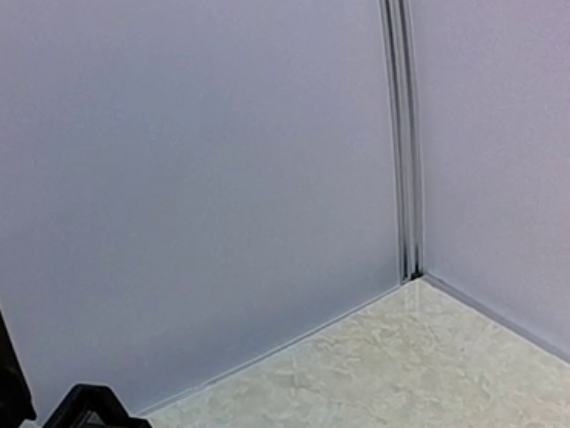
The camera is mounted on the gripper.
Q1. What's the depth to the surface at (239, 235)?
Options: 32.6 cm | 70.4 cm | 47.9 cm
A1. 70.4 cm

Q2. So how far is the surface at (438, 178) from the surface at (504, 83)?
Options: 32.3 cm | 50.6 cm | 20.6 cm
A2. 20.6 cm

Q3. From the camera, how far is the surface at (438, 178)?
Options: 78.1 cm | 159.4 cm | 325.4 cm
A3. 78.1 cm

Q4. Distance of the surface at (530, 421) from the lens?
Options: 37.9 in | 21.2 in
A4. 21.2 in

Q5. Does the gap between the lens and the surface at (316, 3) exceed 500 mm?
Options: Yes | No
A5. Yes

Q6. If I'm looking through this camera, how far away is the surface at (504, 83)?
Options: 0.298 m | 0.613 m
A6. 0.613 m

